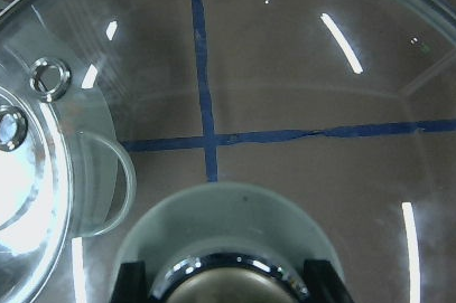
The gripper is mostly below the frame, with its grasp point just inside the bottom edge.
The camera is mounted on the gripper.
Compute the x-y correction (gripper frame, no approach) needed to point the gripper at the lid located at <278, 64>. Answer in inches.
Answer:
2.5in right, 2.3in up
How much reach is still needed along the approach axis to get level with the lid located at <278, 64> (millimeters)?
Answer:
281mm
